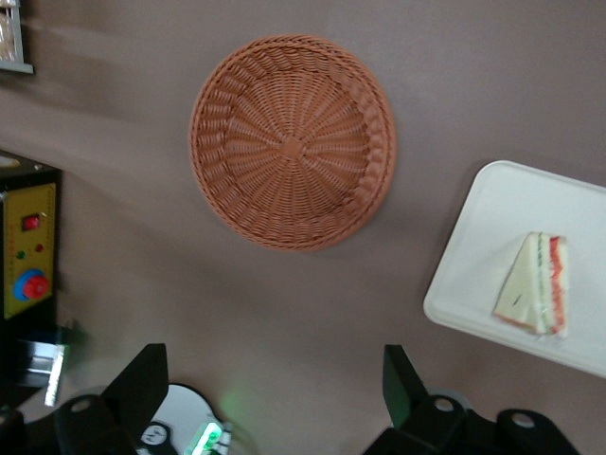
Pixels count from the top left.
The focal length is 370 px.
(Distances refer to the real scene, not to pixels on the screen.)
the point at <410, 376> to the point at <224, 180> straight line = 19.5 inches
the point at <272, 229> to the point at <102, 397> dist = 18.0 inches
more distant of the point at <410, 376> / the point at <384, 198> = The point at <384, 198>
nearest to cam (the point at <456, 310>|the point at <102, 397>) = The point at <102, 397>
range to the point at <224, 180> = 22.4 inches
camera depth of the point at <272, 229> = 22.3 inches
viewer distance to the point at <96, 172> = 25.0 inches
dist the point at <384, 198> to the point at <456, 310> = 8.4 inches
